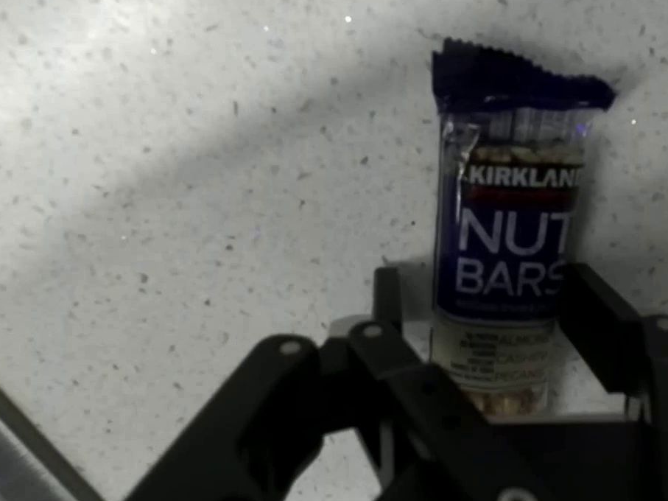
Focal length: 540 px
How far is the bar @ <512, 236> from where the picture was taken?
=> around 138 mm
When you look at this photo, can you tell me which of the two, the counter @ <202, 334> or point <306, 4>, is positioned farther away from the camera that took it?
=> the counter @ <202, 334>
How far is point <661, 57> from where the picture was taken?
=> around 134 mm
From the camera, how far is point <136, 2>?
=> around 148 mm
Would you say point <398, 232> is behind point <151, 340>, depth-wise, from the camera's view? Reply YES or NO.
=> NO
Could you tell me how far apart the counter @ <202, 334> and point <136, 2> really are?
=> around 102 mm
